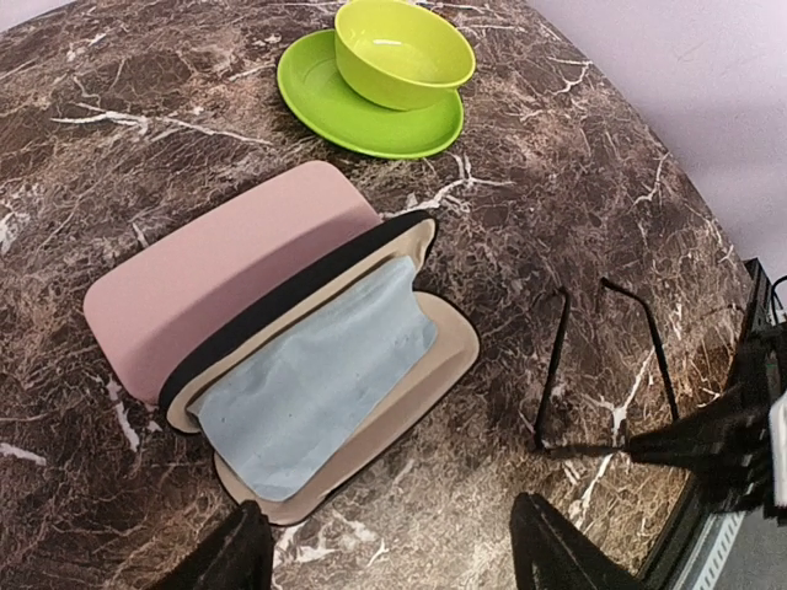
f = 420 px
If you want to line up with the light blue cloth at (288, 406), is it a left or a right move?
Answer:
left
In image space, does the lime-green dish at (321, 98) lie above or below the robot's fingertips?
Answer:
above
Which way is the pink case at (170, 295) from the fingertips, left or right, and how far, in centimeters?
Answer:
10.4 left
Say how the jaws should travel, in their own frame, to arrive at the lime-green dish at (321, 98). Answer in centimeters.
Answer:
5.0 left, 10.4 up and 26.2 forward
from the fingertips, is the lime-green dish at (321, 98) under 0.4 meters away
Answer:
yes
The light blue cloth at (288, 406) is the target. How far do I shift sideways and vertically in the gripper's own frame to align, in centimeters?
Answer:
4.9 left and 4.1 down
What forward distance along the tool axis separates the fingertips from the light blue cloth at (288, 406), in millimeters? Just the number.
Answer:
96
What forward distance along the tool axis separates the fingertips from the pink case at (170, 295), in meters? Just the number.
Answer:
0.105
